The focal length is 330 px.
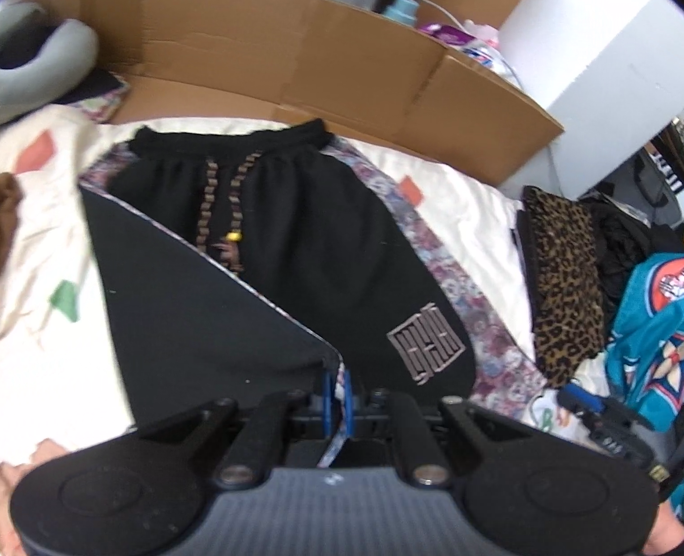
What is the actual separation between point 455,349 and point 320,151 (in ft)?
1.082

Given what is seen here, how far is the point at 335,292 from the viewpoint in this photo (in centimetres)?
37.7

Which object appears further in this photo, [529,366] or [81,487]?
[529,366]

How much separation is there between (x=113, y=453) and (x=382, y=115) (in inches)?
23.19

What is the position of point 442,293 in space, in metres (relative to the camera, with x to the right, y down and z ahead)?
(0.137, 0.020, 0.437)

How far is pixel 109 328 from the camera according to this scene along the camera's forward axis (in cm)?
27.8

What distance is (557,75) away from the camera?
390 millimetres

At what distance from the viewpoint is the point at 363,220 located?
17.08 inches

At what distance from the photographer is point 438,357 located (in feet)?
1.295

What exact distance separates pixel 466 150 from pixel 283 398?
58.9 cm

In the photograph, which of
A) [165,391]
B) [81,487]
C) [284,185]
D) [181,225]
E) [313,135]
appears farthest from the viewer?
[313,135]

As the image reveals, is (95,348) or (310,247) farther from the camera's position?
(310,247)

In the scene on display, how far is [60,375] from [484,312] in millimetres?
548

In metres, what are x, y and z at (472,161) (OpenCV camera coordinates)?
(0.249, -0.225, 0.576)

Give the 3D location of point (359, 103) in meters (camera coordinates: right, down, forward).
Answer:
(0.031, -0.301, 0.515)

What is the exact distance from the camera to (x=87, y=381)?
0.259m

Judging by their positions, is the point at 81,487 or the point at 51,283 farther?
the point at 51,283

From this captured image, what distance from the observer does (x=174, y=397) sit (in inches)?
9.98

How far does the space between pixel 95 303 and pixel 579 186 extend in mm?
832

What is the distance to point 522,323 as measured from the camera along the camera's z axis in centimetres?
46.7

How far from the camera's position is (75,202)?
310 mm

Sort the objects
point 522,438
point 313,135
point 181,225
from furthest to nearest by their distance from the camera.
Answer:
point 313,135, point 181,225, point 522,438

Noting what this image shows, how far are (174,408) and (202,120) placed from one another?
40.8 centimetres
